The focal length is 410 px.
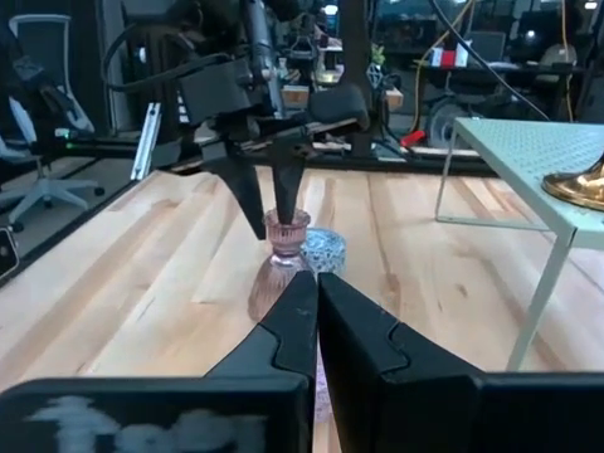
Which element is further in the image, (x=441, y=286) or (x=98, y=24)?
(x=98, y=24)

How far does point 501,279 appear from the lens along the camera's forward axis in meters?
0.427

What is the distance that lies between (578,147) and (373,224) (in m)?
0.233

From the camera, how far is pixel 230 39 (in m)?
0.293

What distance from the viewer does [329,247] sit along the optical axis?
39.2 centimetres

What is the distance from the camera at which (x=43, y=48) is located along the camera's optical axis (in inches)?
81.93

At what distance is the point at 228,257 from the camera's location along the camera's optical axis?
1.466 feet

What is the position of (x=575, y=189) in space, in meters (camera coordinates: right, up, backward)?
(0.171, 0.023, -0.262)

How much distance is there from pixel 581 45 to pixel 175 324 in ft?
14.477

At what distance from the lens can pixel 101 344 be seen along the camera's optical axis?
0.317 metres

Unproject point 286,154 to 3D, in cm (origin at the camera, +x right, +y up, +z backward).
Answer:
(-1.3, 5.6, -32.0)

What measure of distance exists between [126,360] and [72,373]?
37 mm

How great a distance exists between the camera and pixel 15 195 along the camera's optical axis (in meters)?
2.431

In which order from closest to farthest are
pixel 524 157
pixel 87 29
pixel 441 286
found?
pixel 524 157, pixel 441 286, pixel 87 29

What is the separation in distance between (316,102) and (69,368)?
27.4cm

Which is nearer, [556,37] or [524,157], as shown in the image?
[524,157]

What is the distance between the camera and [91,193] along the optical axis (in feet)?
8.295

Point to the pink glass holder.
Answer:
[287,237]
